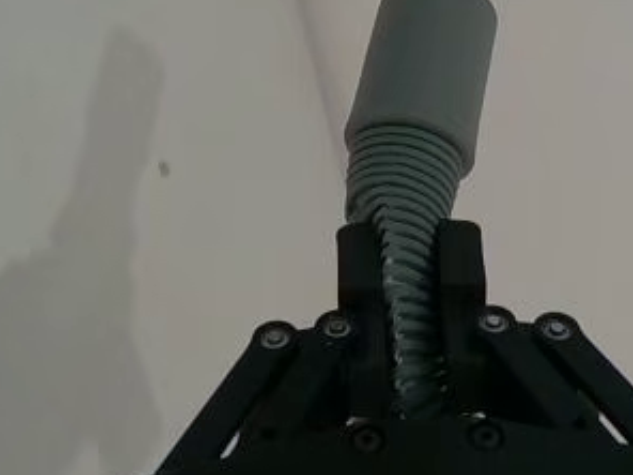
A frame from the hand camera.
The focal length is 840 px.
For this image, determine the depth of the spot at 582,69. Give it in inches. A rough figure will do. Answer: around 18 inches
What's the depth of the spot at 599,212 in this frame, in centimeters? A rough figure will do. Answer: around 46 centimeters
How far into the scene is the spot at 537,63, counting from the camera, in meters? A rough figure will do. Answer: around 0.46 meters
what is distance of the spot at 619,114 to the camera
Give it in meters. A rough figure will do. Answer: around 0.44 meters
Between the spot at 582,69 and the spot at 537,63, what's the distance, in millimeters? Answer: around 26 millimeters
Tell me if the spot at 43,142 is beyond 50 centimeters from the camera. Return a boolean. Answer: false
